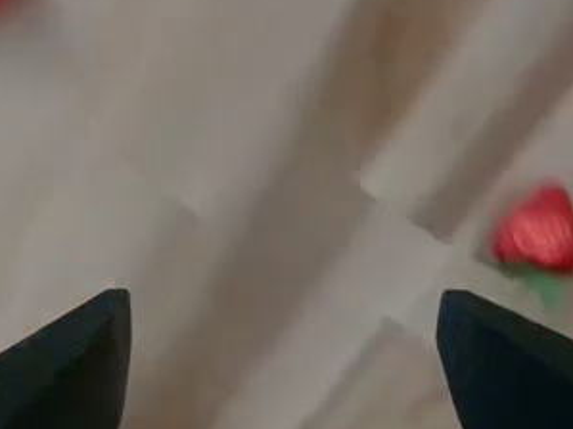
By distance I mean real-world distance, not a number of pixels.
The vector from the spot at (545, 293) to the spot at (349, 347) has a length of 8.4 centimeters.
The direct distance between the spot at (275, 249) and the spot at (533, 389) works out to 18.8 centimeters.
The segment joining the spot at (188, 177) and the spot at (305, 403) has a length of 11.7 centimeters.
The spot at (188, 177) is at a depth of 25.9 centimeters.
